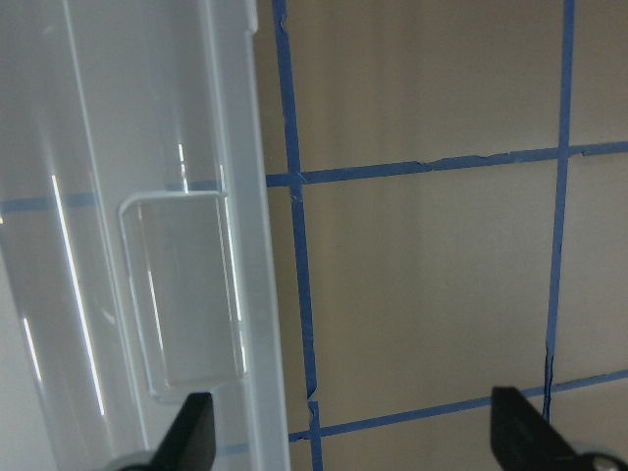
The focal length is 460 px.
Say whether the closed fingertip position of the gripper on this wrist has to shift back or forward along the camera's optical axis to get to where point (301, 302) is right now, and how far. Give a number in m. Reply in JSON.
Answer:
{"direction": "forward", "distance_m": 0.230}

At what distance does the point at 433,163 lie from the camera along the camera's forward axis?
380mm

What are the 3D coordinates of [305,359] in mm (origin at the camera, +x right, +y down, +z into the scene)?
(-9, 110, 405)

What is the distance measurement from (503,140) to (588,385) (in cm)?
27.8

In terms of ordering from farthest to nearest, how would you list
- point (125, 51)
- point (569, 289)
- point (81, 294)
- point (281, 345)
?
point (569, 289) > point (281, 345) > point (81, 294) > point (125, 51)

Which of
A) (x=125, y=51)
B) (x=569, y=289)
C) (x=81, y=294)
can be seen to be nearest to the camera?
(x=125, y=51)

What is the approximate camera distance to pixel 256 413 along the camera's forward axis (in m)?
0.410

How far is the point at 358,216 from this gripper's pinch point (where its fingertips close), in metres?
0.233

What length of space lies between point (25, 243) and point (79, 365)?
10.7 centimetres

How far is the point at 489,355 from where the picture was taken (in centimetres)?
43.9

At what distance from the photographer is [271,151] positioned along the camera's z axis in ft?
1.163

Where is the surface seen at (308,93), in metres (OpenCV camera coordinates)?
(-0.006, -0.108, 0.349)

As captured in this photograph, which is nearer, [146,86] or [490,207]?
[146,86]

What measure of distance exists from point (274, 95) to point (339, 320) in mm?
196

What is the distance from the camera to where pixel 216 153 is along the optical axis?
1.140 ft

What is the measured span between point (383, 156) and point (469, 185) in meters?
0.082

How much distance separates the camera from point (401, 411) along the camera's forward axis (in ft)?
1.434

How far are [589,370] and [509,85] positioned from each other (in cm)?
30.2

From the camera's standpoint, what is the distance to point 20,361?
36.0 cm

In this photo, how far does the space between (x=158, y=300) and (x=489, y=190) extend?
293 mm

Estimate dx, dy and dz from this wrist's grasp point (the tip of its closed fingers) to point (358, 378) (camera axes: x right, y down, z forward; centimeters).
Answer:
(2.7, 7.4, 25.9)

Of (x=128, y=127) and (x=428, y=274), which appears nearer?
(x=128, y=127)

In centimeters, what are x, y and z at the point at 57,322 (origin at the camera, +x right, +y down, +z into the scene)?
(-20.3, 6.8, 35.8)

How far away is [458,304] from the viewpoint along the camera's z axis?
0.419 metres

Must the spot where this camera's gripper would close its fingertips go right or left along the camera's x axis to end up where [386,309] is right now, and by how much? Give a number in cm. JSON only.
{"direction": "right", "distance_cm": 5.1}

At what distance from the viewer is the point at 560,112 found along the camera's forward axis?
0.389 meters

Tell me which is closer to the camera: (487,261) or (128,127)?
(128,127)
